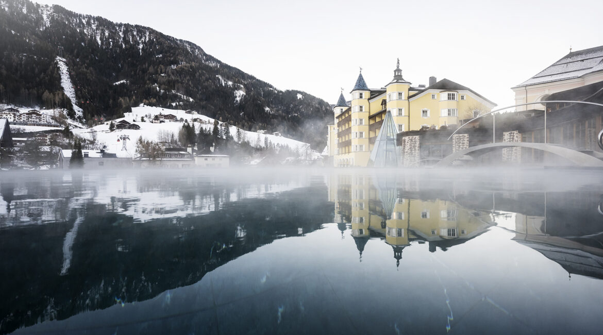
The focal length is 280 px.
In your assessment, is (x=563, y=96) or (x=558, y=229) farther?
(x=563, y=96)

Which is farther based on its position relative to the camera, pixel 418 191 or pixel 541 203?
pixel 418 191

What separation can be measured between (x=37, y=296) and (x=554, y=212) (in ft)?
21.2

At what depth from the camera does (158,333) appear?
1.52 metres

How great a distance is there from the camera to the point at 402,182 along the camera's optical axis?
1192cm

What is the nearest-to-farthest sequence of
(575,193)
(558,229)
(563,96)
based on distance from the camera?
(558,229)
(575,193)
(563,96)

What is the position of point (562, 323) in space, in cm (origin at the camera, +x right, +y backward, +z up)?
(142, -153, -85)

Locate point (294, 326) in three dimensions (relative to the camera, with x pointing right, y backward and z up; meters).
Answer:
(-0.04, -1.57, -0.89)

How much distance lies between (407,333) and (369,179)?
45.4ft

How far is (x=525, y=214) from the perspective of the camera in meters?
4.47

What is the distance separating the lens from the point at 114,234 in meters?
3.46

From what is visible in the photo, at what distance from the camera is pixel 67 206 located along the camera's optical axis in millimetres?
5773

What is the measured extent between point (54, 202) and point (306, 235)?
6410mm

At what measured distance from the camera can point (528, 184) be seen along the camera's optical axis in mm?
10109

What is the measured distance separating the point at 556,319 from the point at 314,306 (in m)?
1.36

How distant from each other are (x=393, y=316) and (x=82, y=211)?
589 cm

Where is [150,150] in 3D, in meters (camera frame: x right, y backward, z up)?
(-42.58, -78.94, 4.72)

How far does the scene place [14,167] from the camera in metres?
52.9

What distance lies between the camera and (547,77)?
33719 millimetres

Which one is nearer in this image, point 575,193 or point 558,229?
point 558,229

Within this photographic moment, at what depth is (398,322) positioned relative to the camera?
5.18 feet

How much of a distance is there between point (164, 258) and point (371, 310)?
1.92 meters

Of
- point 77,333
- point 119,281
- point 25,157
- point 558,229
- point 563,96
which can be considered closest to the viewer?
point 77,333
